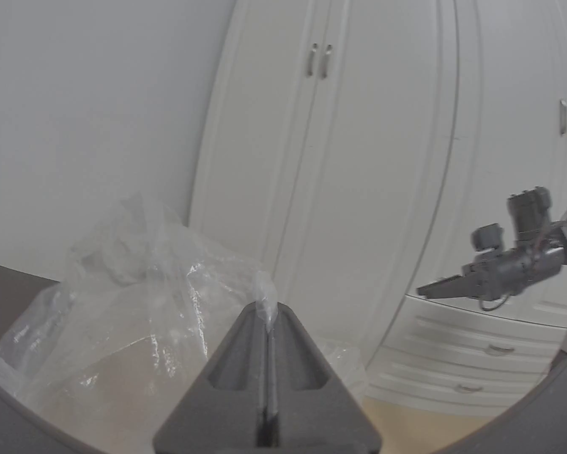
Q: Out of the spot at (x=439, y=226) and the spot at (x=218, y=43), which is closer in?
A: The spot at (x=439, y=226).
Q: For this image, determine the depth of the spot at (x=219, y=230).
A: Around 78.4 centimeters.
Q: Estimate depth: the spot at (x=364, y=213).
A: Around 58.9 centimeters.
Q: What depth does the camera see the spot at (x=235, y=169) at?
A: Around 71.4 centimeters.
Q: So how far away from us is the spot at (x=371, y=22) in this picture?
A: Around 45.8 centimeters.
Q: Where along the depth axis is the spot at (x=410, y=259), counting from the camera?
A: Around 56.2 centimeters.
